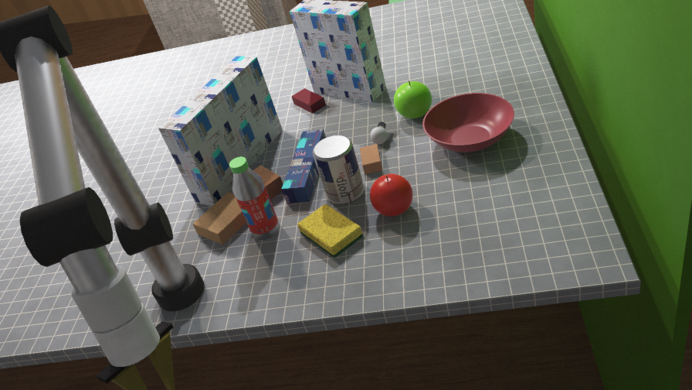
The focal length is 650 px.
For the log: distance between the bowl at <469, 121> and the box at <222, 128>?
about 0.49 m

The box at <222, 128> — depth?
about 1.27 m

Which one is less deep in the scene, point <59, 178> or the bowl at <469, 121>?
point <59, 178>

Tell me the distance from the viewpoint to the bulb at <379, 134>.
about 1.30 m

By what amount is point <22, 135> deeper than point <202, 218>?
about 0.52 m

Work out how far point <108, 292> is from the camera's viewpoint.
about 0.69 m

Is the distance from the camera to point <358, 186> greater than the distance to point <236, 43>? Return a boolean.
false

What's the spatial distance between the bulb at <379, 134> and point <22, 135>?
about 1.04 m

